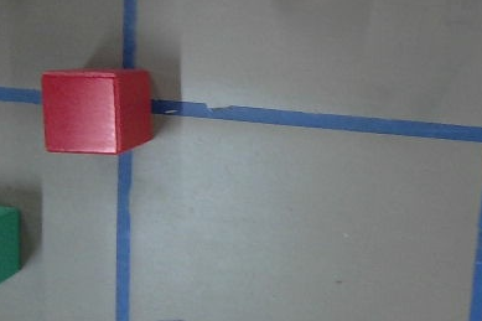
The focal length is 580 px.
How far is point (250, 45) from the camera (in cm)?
36.1
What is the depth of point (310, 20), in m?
0.355
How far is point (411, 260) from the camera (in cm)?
36.5
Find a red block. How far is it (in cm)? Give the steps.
Position in the image: (96, 110)
Opposite edges: (43, 111), (150, 111)
Span in the image = 150 - 43 = 107 px
True span ~ 6.1 cm
Depth = focal length * true span / span in the image = 580 * 6.1 / 107 = 33.1 cm
